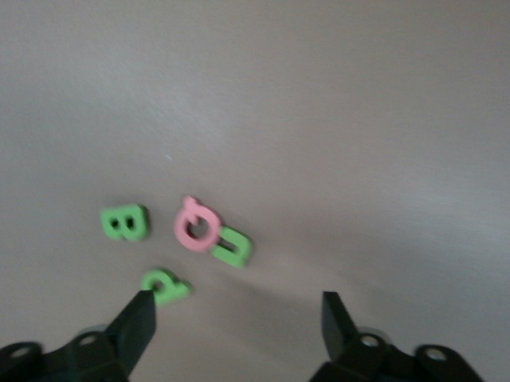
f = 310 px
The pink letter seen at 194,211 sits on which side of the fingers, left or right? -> left
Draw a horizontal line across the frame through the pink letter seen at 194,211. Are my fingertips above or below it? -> In the frame, the fingertips are below the pink letter seen at 194,211.
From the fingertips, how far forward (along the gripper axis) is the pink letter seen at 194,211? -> Looks like 0.060 m.
